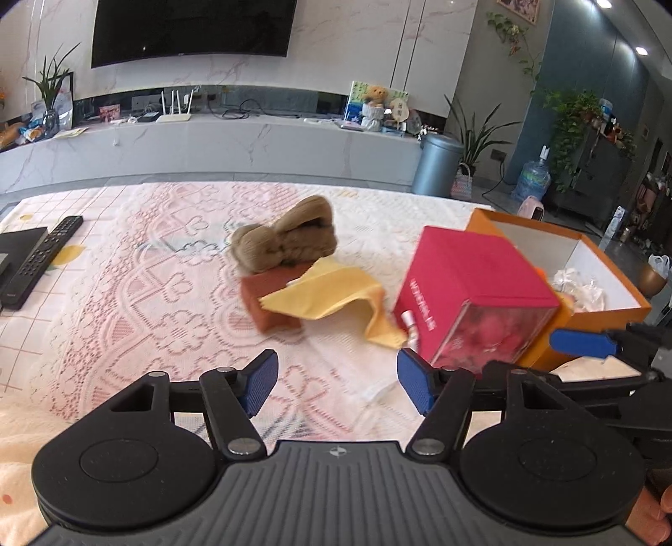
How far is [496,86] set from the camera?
5.732 ft

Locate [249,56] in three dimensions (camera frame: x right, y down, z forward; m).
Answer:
(-0.497, -1.289, 1.401)

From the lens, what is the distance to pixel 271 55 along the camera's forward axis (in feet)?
4.471

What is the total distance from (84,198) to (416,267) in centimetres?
62.0

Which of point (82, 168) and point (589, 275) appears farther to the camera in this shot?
point (82, 168)

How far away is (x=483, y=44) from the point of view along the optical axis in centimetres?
152.5

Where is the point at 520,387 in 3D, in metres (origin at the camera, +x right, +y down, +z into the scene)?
(0.053, 0.030, 0.075)

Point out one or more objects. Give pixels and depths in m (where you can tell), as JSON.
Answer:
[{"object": "yellow cloth", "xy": [332, 298], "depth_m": 0.301}, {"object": "lace tablecloth", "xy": [147, 294]}, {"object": "orange box", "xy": [597, 315], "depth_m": 0.251}, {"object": "red-lidded clear box", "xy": [475, 269]}, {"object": "brick-red block", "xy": [260, 288]}, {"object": "brown plush toy", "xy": [286, 244], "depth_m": 0.346}]

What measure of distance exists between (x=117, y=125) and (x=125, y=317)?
1.722 meters

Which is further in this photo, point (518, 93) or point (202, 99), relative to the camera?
point (518, 93)

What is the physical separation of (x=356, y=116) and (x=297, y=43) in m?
0.601

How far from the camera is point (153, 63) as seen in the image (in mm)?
1260

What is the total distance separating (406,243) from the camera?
0.497 metres

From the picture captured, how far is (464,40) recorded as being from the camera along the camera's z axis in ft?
4.905

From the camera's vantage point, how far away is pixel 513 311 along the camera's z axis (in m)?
0.234

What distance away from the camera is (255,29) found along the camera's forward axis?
1235mm

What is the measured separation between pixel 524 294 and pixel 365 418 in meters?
0.177

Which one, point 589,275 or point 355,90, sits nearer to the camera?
point 589,275
